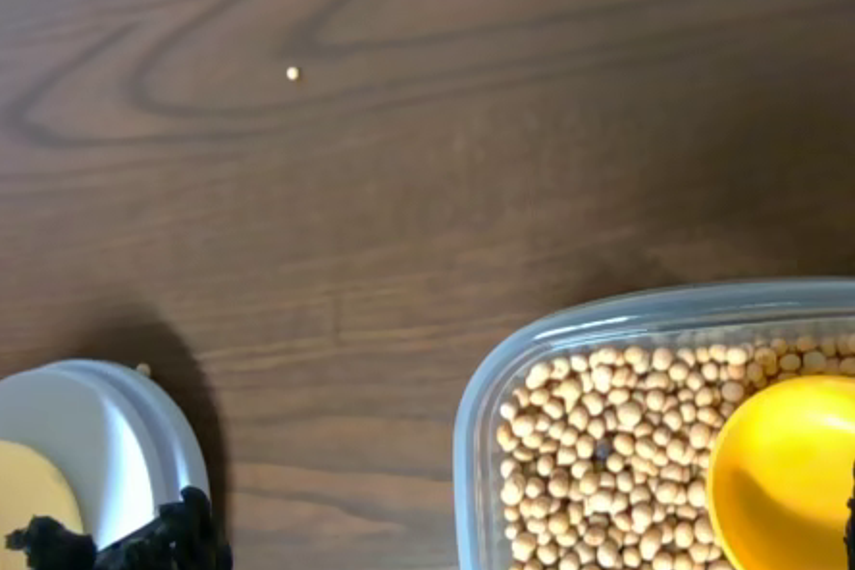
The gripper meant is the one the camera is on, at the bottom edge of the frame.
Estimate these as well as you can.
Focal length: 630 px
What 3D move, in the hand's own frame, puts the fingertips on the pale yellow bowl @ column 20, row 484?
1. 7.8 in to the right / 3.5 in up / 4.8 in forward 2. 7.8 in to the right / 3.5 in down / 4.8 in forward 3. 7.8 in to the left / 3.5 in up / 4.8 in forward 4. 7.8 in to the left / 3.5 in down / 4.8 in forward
4
